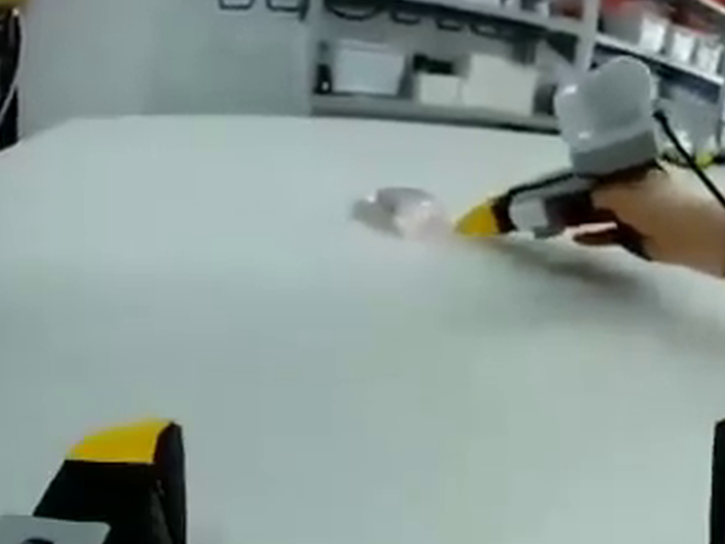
**Question:** Is the camera closer to the point at <549, 85> than to the point at <131, 412>? Yes or no?
**Answer:** No.

**Question:** Of the point at <666, 416> and the point at <275, 295>, which one is farther from the camera?
**Answer:** point at <275, 295>

**Question:** Please estimate how far the point at <131, 412> lies from the point at <549, 85>. Report lengths in mm. Just the number.
**Answer:** 2929

**Question:** In terms of distance from the camera, does the point at <319, 213> exceed the point at <723, 370>? Yes or no?
**Answer:** Yes.

**Question:** How far apart, point to point, are the point at <666, 416> and the point at <489, 14>? Report lengths in mm. Just the number.
**Answer:** 2490

**Question:** What's the spatial distance between the point at <275, 295> and the point at <319, 213>? Report lengths in mm. Just the number.
**Answer:** 164

